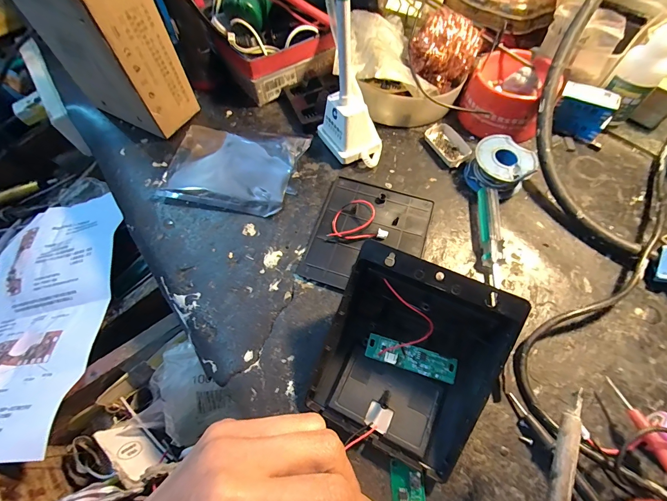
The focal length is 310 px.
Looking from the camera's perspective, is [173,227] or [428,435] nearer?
[428,435]

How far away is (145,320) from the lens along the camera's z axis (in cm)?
32.8

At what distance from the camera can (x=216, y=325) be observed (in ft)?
0.803

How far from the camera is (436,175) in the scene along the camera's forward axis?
30.4 cm

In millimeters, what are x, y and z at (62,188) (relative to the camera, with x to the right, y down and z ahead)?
(-419, -96, 485)

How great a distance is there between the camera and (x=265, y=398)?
219 millimetres

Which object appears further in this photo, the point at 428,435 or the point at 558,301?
the point at 558,301

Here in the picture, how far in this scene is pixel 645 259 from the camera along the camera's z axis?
0.238 meters

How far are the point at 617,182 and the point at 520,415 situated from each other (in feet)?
0.794

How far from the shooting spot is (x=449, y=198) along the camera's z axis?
0.291 metres

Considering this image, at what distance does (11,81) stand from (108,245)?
1.031 ft

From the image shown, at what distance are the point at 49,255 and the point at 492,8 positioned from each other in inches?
22.89

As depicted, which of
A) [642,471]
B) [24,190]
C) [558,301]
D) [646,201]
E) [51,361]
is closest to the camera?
[642,471]

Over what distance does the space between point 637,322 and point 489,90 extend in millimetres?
234

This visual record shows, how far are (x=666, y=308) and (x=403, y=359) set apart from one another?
0.211 m

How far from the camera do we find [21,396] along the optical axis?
0.294 metres

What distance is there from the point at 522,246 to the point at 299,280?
0.624 feet

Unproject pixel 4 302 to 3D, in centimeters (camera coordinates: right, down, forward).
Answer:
(-40.5, 6.4, 38.5)

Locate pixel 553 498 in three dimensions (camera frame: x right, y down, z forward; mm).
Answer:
(98, 111, 140)

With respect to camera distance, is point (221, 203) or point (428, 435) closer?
point (428, 435)

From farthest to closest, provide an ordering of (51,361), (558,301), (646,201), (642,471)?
1. (51,361)
2. (646,201)
3. (558,301)
4. (642,471)

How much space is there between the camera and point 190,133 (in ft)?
1.040

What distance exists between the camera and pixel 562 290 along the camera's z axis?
0.821ft
